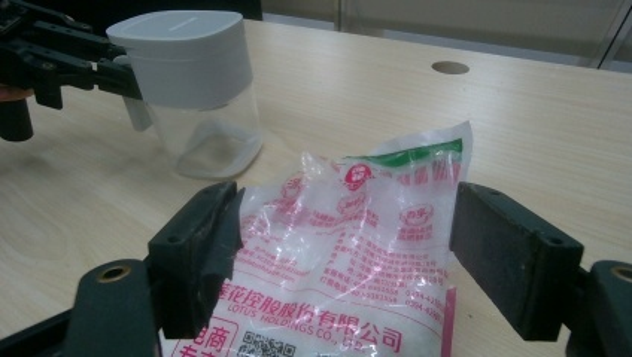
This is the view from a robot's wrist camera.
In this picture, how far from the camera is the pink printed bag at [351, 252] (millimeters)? 151
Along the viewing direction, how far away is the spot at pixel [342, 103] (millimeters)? 372
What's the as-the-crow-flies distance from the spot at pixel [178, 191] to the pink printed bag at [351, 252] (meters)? 0.170
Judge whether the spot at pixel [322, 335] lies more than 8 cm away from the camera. yes
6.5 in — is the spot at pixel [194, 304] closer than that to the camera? yes
